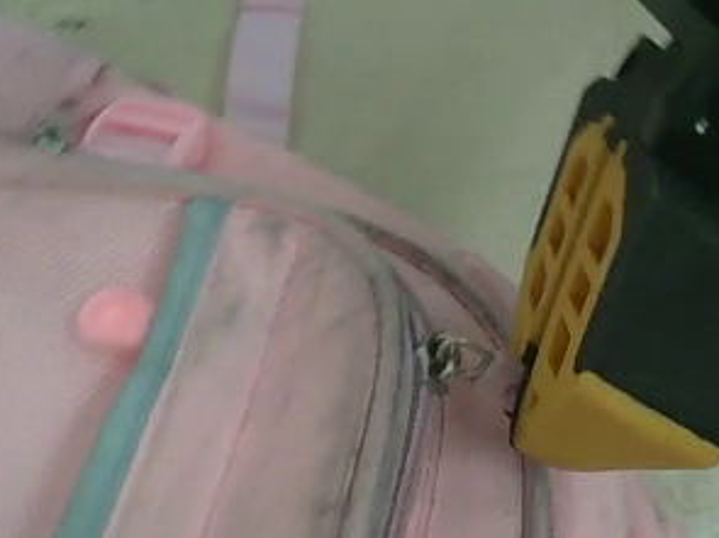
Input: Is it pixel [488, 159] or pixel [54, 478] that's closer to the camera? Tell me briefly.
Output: Pixel [54, 478] sits closer.
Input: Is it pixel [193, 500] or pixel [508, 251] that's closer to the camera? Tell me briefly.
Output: Pixel [193, 500] sits closer.
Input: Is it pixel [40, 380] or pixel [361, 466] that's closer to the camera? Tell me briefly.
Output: Pixel [361, 466] sits closer.
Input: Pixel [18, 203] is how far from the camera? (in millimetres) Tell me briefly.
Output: I'd estimate 251 mm.
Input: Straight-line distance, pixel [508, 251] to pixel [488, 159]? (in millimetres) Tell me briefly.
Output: Just about 46 mm.
